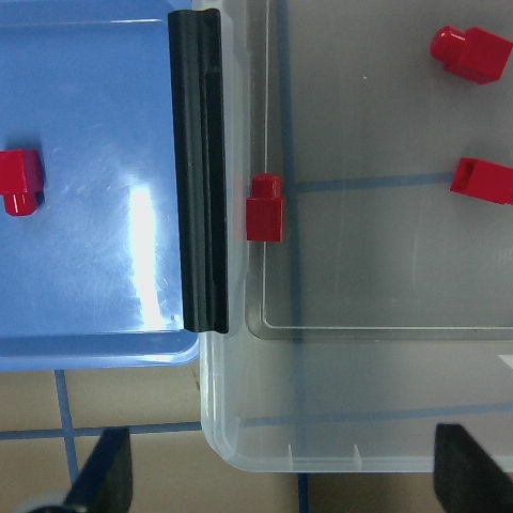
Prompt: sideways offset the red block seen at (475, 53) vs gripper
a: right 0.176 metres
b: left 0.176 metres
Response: a

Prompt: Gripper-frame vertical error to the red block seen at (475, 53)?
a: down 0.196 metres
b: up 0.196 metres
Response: b

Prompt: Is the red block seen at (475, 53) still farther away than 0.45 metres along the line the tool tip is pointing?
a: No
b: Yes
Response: a

